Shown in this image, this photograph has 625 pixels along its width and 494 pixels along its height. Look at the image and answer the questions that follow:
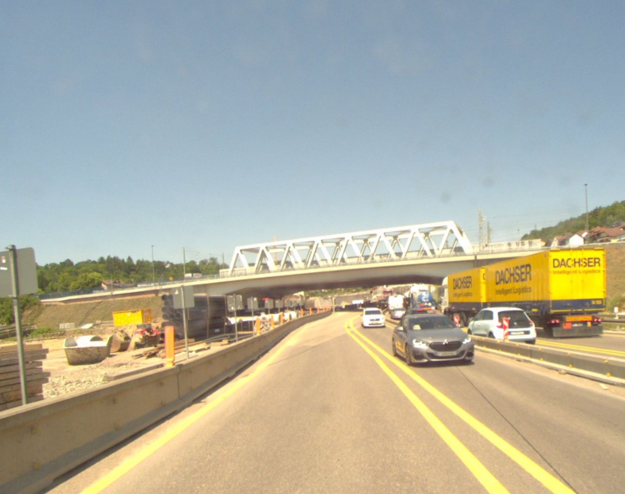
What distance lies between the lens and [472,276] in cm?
2836

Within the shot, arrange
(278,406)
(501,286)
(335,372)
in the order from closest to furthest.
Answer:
(278,406)
(335,372)
(501,286)

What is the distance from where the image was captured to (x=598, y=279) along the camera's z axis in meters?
17.6

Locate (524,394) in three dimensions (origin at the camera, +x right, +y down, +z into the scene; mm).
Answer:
(4045, 2768, 7607)

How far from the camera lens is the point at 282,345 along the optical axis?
22065 millimetres

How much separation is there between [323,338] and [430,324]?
1144 centimetres

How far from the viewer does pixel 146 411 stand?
6531 mm

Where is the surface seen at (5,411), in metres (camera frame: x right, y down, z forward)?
(-5.40, 2.94, 7.91)

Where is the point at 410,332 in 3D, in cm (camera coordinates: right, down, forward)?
(316, 268, 1328)

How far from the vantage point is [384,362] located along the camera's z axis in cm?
1358

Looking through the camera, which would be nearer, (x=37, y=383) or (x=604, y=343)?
(x=37, y=383)

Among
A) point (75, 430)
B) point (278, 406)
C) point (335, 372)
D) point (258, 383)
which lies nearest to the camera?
point (75, 430)

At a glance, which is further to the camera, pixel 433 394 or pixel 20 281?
pixel 433 394

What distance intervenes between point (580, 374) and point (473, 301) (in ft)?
65.9

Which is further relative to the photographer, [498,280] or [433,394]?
[498,280]

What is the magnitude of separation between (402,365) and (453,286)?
21.8 metres

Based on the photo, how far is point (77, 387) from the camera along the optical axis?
1449 centimetres

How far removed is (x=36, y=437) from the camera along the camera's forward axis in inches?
164

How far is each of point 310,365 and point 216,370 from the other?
4.26m

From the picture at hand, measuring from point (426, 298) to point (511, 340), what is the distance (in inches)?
1455

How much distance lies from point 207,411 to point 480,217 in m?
75.5

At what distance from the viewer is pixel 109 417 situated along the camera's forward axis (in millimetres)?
5520

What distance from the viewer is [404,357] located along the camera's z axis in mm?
12454
